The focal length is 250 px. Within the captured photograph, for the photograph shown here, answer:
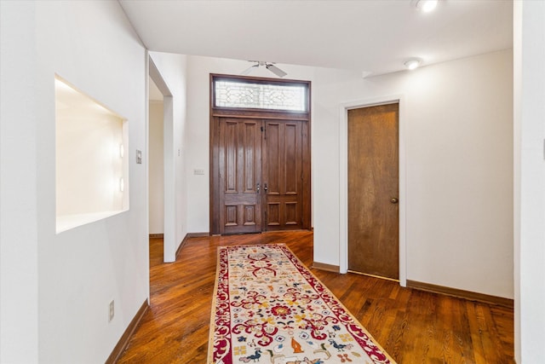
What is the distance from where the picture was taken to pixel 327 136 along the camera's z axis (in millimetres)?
3287

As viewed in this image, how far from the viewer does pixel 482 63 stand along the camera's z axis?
239 centimetres

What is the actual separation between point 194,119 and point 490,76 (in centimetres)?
453

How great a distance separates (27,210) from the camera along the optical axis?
2.64ft

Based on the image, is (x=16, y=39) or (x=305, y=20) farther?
(x=305, y=20)

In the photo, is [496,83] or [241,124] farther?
[241,124]

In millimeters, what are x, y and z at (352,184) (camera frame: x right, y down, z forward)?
(1032, 33, 3172)

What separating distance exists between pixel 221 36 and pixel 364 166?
214 centimetres

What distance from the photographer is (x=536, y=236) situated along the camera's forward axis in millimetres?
1188

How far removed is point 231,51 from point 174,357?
2.52 m

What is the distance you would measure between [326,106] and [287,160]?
90.4 inches

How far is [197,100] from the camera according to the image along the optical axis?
5004 mm

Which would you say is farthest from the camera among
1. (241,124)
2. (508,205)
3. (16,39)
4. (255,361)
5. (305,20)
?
(241,124)

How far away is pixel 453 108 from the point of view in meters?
2.53

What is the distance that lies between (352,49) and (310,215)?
385 centimetres

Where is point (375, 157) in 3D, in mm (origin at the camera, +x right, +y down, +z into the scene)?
(1255, -302, 3025)

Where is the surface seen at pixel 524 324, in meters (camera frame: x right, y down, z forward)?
(1.26, 0.71, 1.24)

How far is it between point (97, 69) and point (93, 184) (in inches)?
28.3

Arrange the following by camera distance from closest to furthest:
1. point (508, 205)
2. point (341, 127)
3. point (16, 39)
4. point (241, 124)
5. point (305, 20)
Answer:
point (16, 39)
point (305, 20)
point (508, 205)
point (341, 127)
point (241, 124)

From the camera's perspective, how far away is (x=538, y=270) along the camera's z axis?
1.16m

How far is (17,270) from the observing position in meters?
0.76

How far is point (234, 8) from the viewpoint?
1690mm
